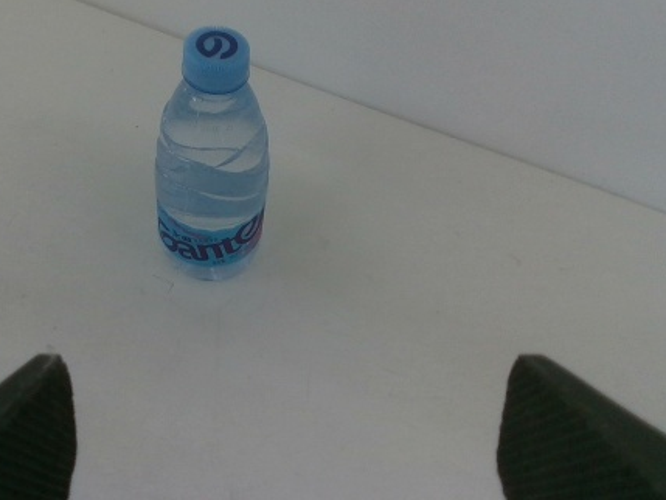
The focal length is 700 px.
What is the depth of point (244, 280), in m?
0.449
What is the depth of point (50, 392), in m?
0.107
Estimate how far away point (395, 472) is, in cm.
38.3
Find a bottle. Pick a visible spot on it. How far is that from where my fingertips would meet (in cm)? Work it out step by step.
Where the fingertips would meet: pixel (282, 413), depth ≈ 11.9 cm
Bottle: pixel (215, 160), depth ≈ 36.2 cm
Forward = object depth - fingertip depth = 36.2 - 11.9 = 24.3 cm
Right of the fingertips ≈ -2.0 cm
Down from the fingertips ≈ -6.5 cm
Total distance = sqrt(forward^2 + right^2 + down^2) = sqrt(24.3^2 + (-2.0)^2 + (-6.5)^2) = 25.2 cm
